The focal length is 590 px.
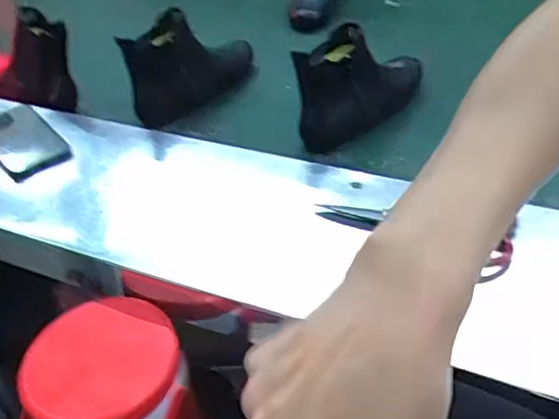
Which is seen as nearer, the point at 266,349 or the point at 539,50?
the point at 266,349

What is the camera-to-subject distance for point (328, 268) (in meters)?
0.671

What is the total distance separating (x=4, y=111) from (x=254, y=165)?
0.387 m

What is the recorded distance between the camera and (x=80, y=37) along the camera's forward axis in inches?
67.66

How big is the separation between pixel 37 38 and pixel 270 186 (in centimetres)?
43.4

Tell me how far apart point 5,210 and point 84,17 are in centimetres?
114.6

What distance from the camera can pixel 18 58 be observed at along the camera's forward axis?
902 millimetres

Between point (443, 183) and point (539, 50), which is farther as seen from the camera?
point (539, 50)

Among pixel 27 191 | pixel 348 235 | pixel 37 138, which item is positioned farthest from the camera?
pixel 37 138

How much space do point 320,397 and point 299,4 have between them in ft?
3.208

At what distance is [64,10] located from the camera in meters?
1.683

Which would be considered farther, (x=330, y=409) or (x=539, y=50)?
(x=539, y=50)

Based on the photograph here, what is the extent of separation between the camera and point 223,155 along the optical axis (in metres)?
0.746

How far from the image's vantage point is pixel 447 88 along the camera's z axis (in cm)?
142.7

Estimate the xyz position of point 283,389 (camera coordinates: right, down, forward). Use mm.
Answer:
(1, 68, 223)

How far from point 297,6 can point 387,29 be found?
0.791ft

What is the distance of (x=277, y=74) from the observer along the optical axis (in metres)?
0.912

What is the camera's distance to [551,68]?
0.282 metres

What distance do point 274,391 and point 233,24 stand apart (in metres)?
1.324

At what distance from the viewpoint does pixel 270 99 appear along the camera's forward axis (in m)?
0.919

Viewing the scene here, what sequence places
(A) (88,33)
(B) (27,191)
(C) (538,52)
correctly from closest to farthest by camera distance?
1. (C) (538,52)
2. (B) (27,191)
3. (A) (88,33)

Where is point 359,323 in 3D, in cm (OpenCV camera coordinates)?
(3.0, 4.3, 22.0)

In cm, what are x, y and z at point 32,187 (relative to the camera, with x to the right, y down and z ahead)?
(-29.3, -2.6, 71.0)
